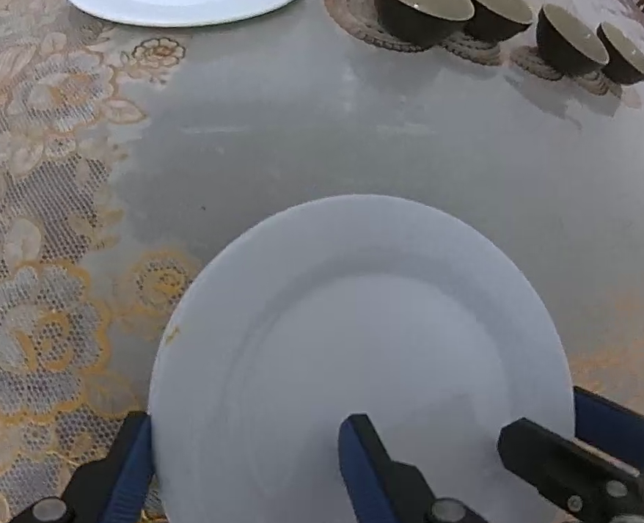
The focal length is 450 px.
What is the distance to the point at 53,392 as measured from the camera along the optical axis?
0.412 ft

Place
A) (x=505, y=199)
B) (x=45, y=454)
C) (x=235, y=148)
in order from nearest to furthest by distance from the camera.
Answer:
1. (x=45, y=454)
2. (x=235, y=148)
3. (x=505, y=199)

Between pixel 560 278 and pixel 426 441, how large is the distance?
113 mm

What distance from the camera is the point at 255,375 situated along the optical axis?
127mm

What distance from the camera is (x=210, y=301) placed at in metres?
0.126

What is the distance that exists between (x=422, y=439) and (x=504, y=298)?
60 millimetres

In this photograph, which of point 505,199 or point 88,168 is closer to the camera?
point 88,168

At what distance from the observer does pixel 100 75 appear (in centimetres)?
18.3

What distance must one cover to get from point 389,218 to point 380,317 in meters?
0.033

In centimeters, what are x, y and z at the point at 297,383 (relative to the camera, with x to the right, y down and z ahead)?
(-0.7, 3.7, 13.1)

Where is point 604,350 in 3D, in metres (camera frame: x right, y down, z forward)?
(0.141, 0.038, 0.187)

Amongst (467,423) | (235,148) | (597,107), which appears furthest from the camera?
(597,107)

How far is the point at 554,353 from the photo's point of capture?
153 mm

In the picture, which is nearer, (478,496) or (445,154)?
(478,496)

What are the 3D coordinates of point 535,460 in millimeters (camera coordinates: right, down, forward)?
(70, 60, 121)

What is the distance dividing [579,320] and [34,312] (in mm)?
233

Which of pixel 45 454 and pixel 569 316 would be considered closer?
pixel 45 454

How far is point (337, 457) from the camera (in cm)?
12.6

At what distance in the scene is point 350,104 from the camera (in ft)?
0.676

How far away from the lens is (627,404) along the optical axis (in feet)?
0.589

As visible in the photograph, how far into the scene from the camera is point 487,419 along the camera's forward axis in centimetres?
14.4

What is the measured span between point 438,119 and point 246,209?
113mm

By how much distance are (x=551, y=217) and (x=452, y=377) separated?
0.381ft
